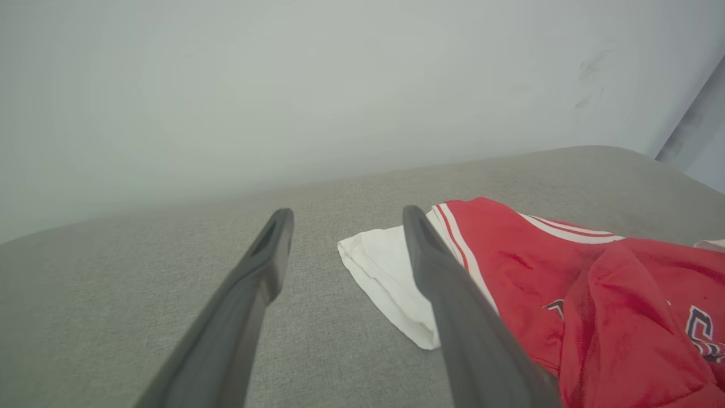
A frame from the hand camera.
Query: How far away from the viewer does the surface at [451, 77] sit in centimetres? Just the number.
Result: 54.5
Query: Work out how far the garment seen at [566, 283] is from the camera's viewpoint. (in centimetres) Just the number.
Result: 23.0
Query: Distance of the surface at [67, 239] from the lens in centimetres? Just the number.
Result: 32.9
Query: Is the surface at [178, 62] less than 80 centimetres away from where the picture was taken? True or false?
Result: true
